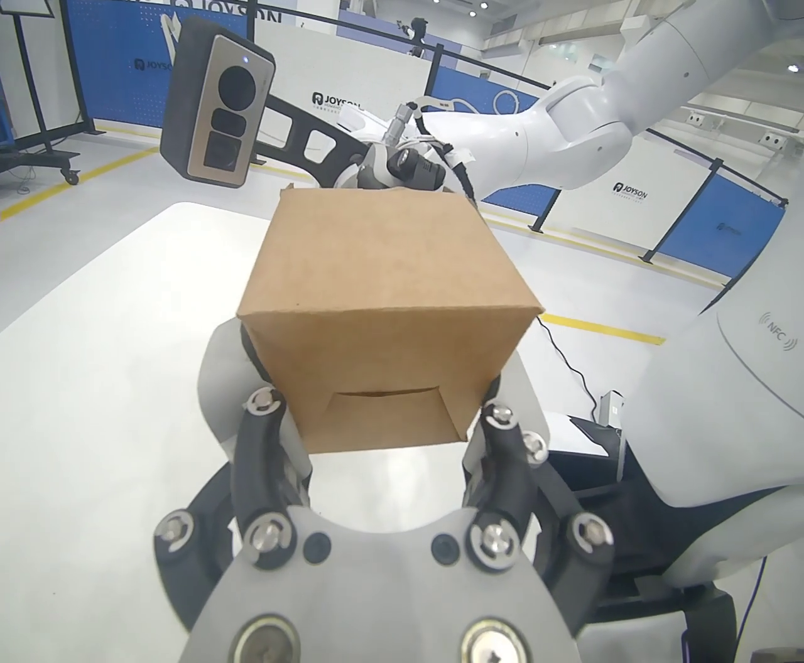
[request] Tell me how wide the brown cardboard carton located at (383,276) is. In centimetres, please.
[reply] 7.9 cm
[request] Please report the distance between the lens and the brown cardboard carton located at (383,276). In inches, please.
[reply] 3.4 in
